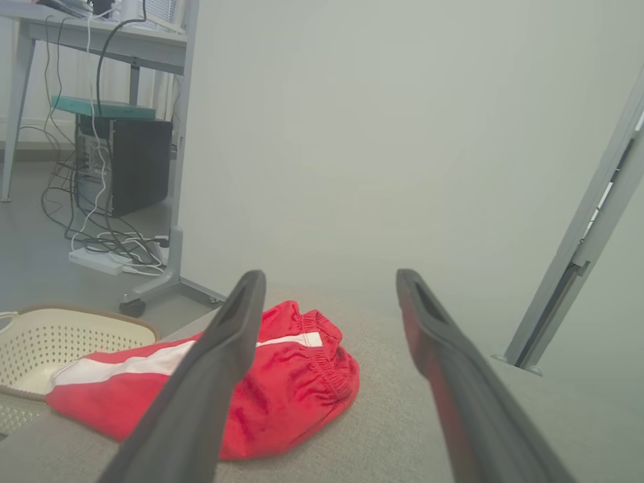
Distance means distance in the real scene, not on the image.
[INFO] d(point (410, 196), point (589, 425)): 50.9 cm
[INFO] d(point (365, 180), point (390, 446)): 58.9 cm
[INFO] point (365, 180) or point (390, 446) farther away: point (365, 180)
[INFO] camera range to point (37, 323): 72.4 cm
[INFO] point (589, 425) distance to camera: 35.1 cm
